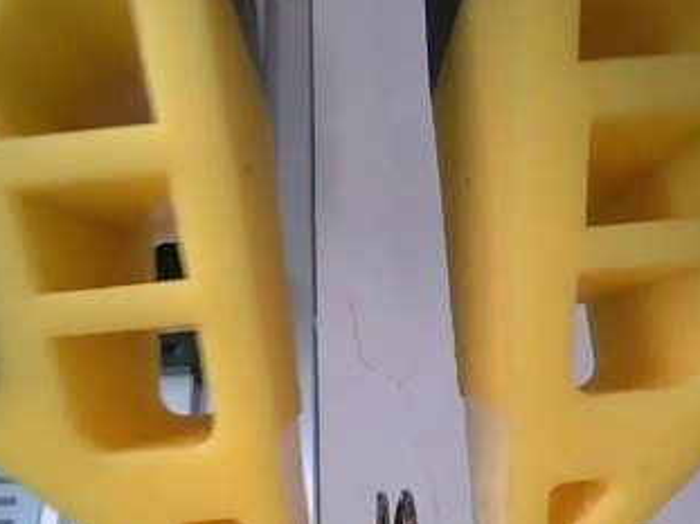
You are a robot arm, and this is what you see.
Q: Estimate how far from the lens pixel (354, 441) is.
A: Along the camera's viewing axis, pixel (354, 441) is 16 in out.
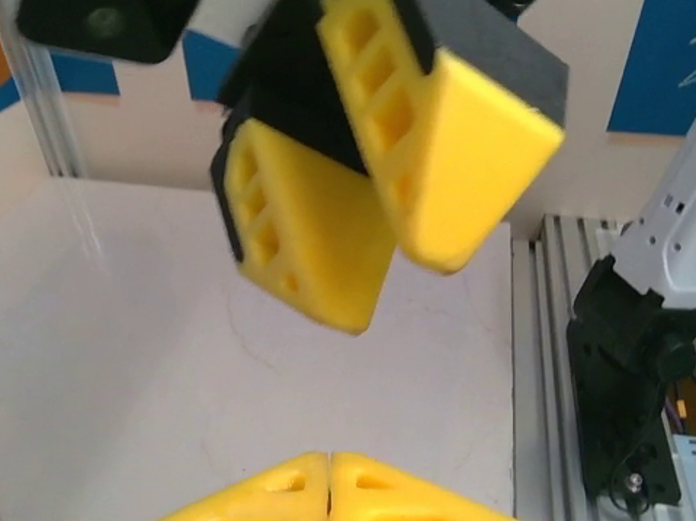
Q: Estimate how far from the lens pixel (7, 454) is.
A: Along the camera's viewing axis, pixel (7, 454) is 19 in out.
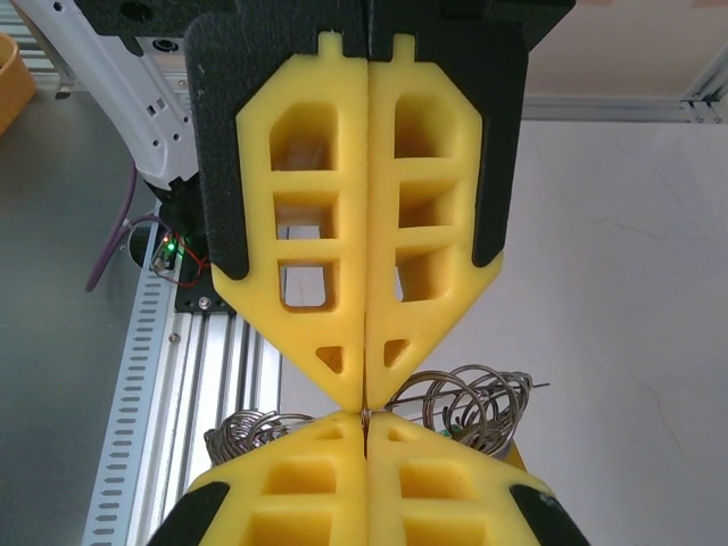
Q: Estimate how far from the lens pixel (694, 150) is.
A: Along the camera's viewing axis, pixel (694, 150) is 26 in out.
